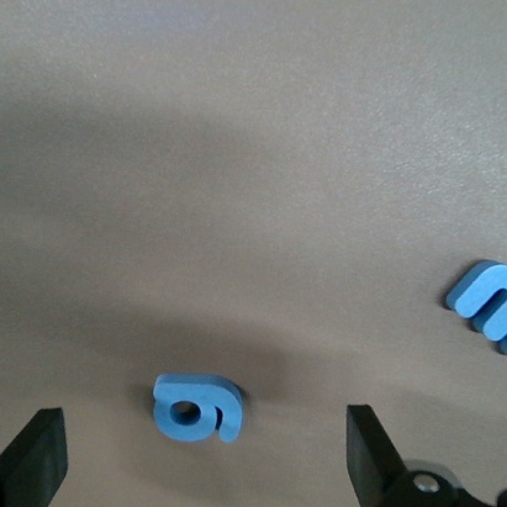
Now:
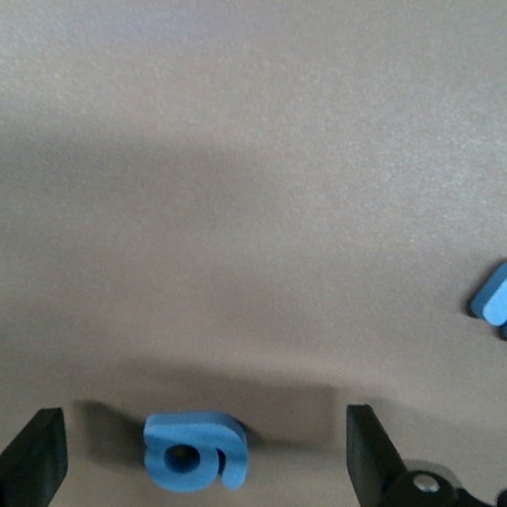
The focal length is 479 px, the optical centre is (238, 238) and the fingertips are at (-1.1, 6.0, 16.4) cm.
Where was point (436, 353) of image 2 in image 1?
[412, 338]
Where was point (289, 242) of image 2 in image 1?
[289, 233]
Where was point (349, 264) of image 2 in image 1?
[341, 256]
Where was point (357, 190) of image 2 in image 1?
[352, 192]
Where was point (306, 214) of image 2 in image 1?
[306, 209]
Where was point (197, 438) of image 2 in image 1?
[200, 397]
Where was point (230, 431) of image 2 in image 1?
[228, 392]
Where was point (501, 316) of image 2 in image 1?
[471, 310]
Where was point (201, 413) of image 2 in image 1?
[204, 376]
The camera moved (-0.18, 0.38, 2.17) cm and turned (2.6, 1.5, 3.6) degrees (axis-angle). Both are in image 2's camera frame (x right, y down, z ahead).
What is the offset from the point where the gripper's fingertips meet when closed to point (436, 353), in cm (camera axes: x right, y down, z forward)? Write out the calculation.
Same point in image 1: (412, 338)
Lens distortion: small
With the camera's turn undone = (412, 338) rotated by (-2.6, -1.5, -3.6) degrees = (406, 349)
Parallax in x = 406 - 436 = -30 px
Pixels from centre = 406 - 238 = 168 px
Depth = (focal length × move right - pixels from centre × move ahead) / parallax = (479 × (-0.18) - 168 × 2.17) / (-30) = (-86.22 - 364.56) / (-30) = -450.78 / (-30) = 15.0 cm
Right of the camera = (x - centre x) × depth / focal length = (436 - 238) × 15.0 / 479 = 6.2 cm
Down from the camera = (y - centre y) × depth / focal length = (353 - 238) × 15.0 / 479 = 3.6 cm
From the fingertips = (right, down, depth) - fingertips = (6.2, 3.6, 15.0) - (-1.1, 6.0, 16.4) = (7.3, -2.4, -1.4) cm
Between the fingers? no
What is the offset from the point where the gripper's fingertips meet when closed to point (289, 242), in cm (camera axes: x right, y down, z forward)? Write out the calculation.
Same point in image 1: (289, 233)
Lens distortion: small
With the camera's turn undone = (289, 233) rotated by (-2.6, -1.5, -3.6) degrees = (277, 252)
Parallax in x = 277 - 289 = -12 px
Pixels from centre = 277 - 238 = 39 px
Depth = (focal length × move right - pixels from centre × move ahead) / parallax = (479 × (-0.18) - 39 × 2.17) / (-12) = (-86.22 - 84.63) / (-12) = -170.85 / (-12) = 14.2 cm
Right of the camera = (x - centre x) × depth / focal length = (289 - 238) × 14.2 / 479 = 1.5 cm
Down from the camera = (y - centre y) × depth / focal length = (242 - 238) × 14.2 / 479 = 0.1 cm
From the fingertips = (right, down, depth) - fingertips = (1.5, 0.1, 14.2) - (-1.1, 6.0, 16.4) = (2.6, -5.9, -2.2) cm
Between the fingers? no
